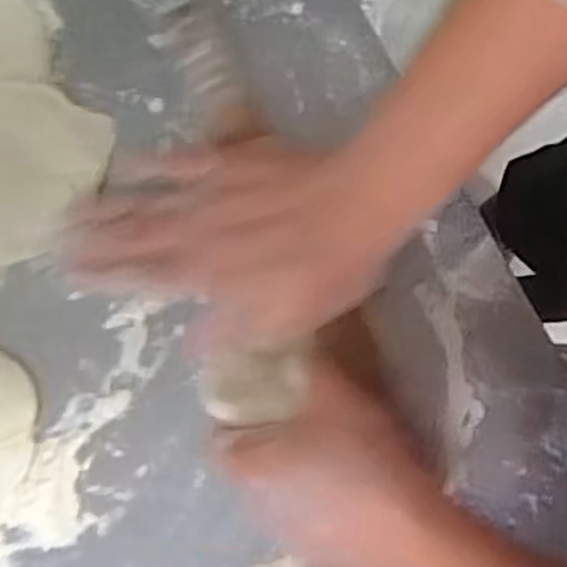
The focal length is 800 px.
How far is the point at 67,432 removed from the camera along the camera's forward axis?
427 millimetres

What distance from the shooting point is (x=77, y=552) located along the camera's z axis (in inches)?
16.59

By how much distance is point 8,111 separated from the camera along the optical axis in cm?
42.8

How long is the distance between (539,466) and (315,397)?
0.145 metres

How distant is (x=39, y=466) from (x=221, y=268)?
146mm

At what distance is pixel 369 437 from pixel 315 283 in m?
0.078

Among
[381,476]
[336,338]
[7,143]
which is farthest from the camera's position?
[7,143]

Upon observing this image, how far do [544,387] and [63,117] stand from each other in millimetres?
293

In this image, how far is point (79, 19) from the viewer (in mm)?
447

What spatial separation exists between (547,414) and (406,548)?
0.157 m

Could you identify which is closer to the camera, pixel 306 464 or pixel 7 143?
pixel 306 464

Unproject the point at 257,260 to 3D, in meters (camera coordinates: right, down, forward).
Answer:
(-0.011, -0.011, 0.368)

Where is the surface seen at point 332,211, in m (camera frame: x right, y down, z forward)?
(0.022, -0.033, 0.360)

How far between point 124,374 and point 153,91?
0.503 feet

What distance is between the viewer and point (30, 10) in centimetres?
44.6

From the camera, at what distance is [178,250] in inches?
14.98

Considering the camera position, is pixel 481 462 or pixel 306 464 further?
pixel 481 462

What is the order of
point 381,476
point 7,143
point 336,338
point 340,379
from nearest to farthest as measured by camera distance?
point 381,476
point 340,379
point 336,338
point 7,143

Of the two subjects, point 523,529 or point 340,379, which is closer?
point 340,379

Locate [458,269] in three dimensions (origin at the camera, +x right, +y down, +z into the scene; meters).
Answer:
(0.093, -0.008, 0.423)

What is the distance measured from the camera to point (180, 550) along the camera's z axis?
1.371ft

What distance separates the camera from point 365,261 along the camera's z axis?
0.363 m

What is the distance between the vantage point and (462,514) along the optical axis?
0.298 meters
